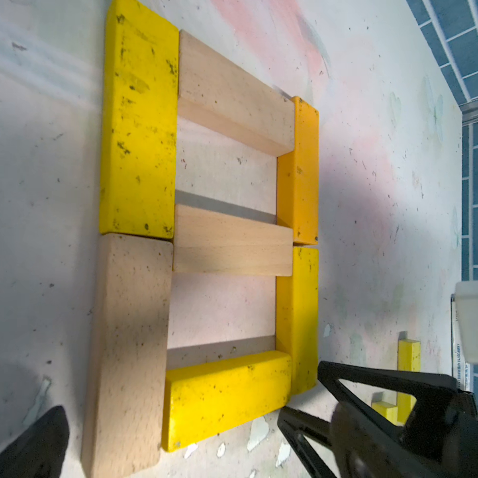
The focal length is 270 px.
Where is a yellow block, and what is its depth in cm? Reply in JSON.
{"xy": [137, 191], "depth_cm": 10.9}
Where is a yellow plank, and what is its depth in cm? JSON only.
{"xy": [296, 304], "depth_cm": 17.5}
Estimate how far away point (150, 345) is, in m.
0.112
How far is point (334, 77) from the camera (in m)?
0.238
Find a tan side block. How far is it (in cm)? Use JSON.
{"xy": [129, 329], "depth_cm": 10.7}
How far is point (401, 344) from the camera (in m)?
0.320
